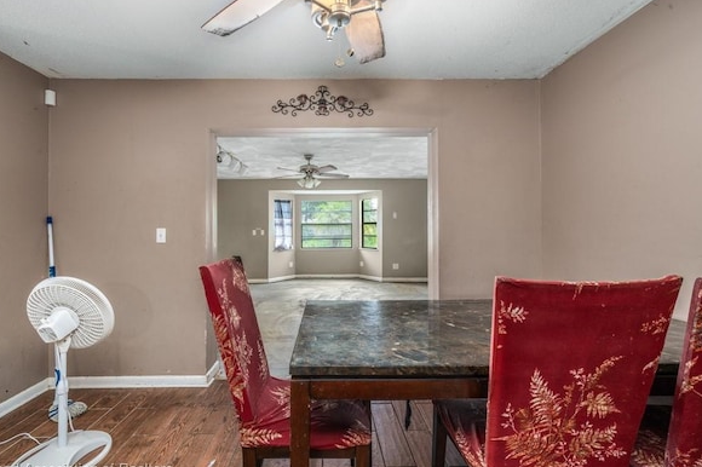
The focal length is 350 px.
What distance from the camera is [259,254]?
7.50m

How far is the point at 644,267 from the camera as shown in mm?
1803

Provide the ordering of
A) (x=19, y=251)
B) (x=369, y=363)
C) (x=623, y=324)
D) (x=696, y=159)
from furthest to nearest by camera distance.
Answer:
(x=19, y=251), (x=696, y=159), (x=369, y=363), (x=623, y=324)

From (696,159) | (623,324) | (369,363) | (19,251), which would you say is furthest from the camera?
(19,251)

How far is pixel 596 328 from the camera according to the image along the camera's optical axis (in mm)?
830

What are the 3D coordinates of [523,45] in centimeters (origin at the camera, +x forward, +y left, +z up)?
(211, -104, 114)

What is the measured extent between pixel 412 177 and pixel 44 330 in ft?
21.8

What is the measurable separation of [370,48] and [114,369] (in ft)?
9.00

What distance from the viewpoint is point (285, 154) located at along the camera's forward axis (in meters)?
5.06

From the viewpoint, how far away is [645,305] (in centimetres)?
84

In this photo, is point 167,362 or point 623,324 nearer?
point 623,324

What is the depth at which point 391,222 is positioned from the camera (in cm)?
762

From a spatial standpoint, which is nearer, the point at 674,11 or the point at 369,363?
the point at 369,363

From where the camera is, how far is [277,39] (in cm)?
200

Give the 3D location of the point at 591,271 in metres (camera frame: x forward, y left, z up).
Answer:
(2.16, -1.46, -0.23)

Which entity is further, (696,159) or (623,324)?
(696,159)

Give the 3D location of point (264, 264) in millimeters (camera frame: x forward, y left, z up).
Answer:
(7489, 1890, -666)

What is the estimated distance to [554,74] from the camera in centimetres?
244

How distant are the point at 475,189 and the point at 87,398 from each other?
309 centimetres

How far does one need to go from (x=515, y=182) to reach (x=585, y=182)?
0.51 meters

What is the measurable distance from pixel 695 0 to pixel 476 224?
155cm

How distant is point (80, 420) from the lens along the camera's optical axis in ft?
6.73

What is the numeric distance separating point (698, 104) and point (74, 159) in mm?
3624
